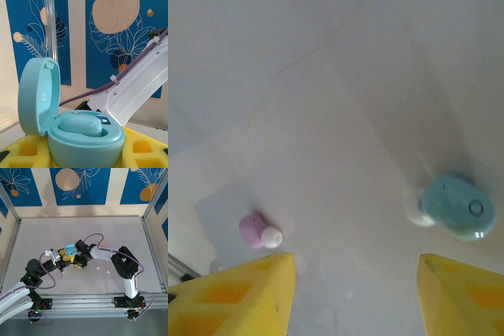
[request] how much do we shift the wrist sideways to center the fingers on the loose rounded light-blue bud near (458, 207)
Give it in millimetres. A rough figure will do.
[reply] right by 29 millimetres
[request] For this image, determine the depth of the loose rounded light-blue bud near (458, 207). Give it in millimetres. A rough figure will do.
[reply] 79 millimetres
